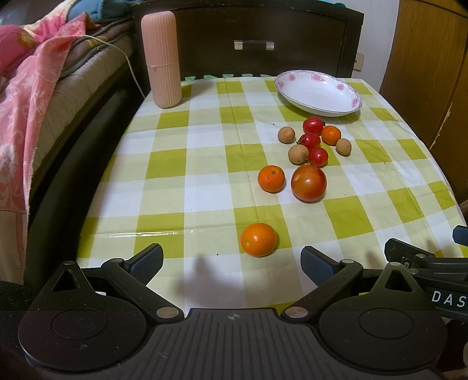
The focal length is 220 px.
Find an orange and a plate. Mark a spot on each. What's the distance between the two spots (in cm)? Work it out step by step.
Orange: at (259, 239), depth ≈ 19.9 cm
Plate: at (321, 94), depth ≈ 41.4 cm
Difference across the image ≈ 31.4 cm
Depth difference = 41.4 - 19.9 = 21.5 cm
Total distance = √(difference across the image² + depth difference²) = √(31.4² + 21.5²) = 38.1 cm
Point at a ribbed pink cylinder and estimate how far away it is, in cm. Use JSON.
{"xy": [158, 27], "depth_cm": 25.5}
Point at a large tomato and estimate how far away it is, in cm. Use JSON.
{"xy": [309, 180], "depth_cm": 23.7}
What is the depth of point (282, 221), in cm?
24.2
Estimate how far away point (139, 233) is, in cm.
22.8
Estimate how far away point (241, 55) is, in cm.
44.3
